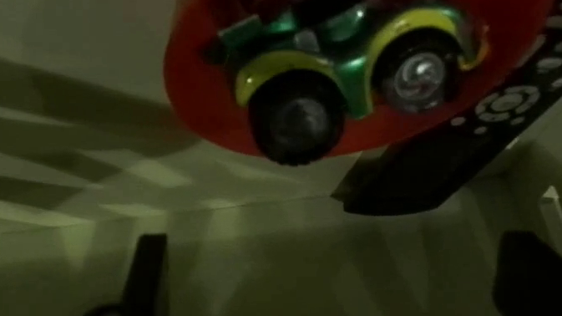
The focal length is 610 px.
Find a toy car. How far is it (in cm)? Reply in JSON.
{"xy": [351, 43], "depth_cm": 18.4}
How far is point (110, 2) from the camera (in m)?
0.220
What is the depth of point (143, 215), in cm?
37.2
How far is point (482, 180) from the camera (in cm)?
39.5
